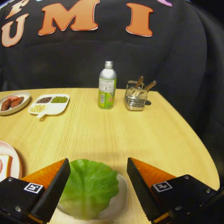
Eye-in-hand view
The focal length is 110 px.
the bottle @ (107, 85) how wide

6.0 cm.

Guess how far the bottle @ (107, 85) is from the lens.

37.4 cm.

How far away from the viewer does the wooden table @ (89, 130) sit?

33.6 cm.

